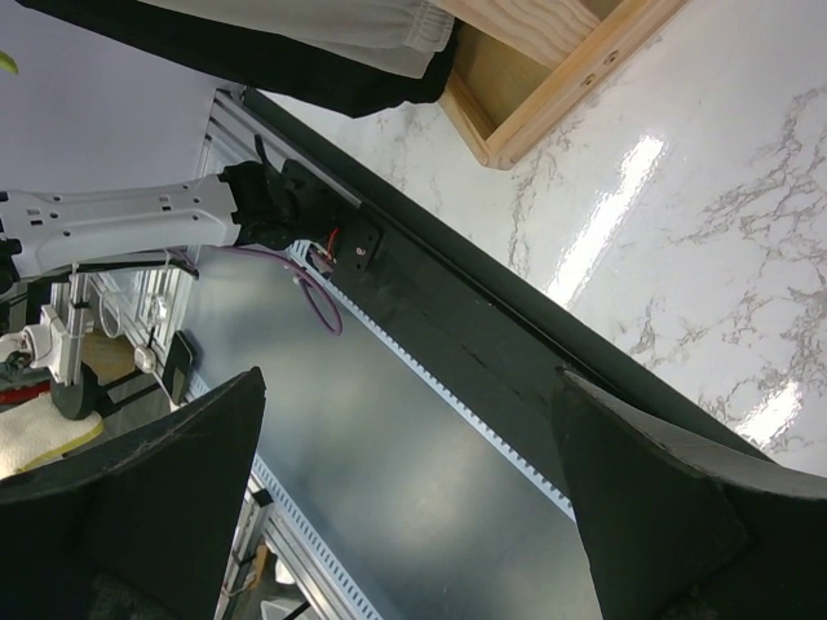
How far the fingers are from the wooden rack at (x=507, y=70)? Answer: The distance from the fingertips to the wooden rack is 41.5 centimeters.
Align with the grey trousers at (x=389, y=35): left or right? Answer: The lateral correction needed for the grey trousers is to the left.
Estimate how far from the lens the grey trousers is. Answer: The grey trousers appear at a camera distance of 37.1 centimeters.
